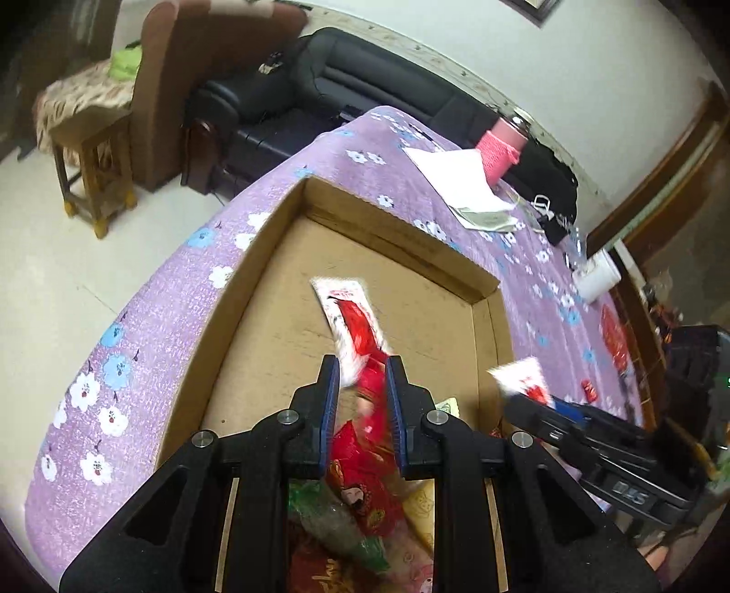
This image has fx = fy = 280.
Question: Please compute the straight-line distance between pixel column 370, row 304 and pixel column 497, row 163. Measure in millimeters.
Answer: I'd say 439mm.

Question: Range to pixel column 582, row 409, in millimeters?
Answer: Roughly 137mm.

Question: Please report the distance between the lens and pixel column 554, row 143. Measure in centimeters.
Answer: The depth is 122.9cm.

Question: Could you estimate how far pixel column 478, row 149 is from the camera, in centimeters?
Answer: Estimated at 45.0cm.

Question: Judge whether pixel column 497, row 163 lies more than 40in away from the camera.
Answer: No.

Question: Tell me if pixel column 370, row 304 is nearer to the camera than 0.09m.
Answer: No.

